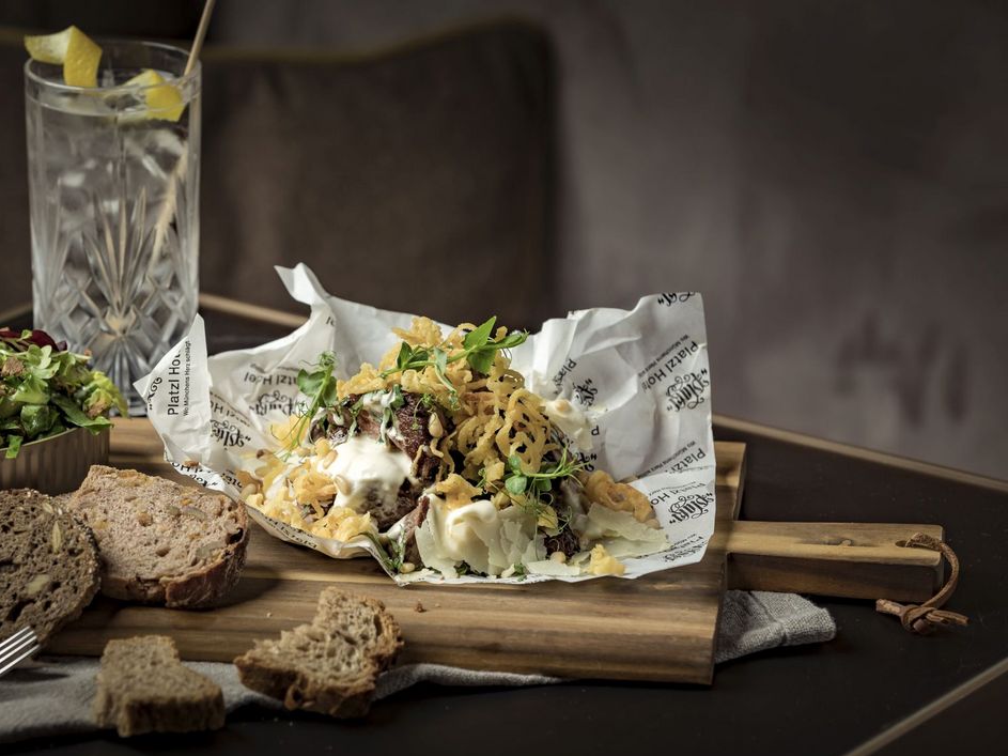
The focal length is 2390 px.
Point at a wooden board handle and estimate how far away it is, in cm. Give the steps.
Position in the image: (828, 558)
Opposite edges: (711, 545), (939, 567)
Size in the image = √((939 - 711)² + (567 - 545)²) = 229 px
Physical size ≈ 10.0 cm
Depth = focal length × physical size / size in the image = 2390 × 10.0 / 229 = 104.4 cm
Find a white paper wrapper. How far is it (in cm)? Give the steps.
Position in the image: (557, 363)
Opposite edges: (136, 388), (706, 414)
Size in the image = √((706 - 136)² + (414 - 388)²) = 571 px
Physical size ≈ 27.2 cm
Depth = focal length × physical size / size in the image = 2390 × 27.2 / 571 = 113.8 cm
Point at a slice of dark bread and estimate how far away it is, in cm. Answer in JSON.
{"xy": [13, 569], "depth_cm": 99.7}
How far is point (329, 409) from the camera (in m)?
1.08
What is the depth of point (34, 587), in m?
0.98
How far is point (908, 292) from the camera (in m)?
1.47
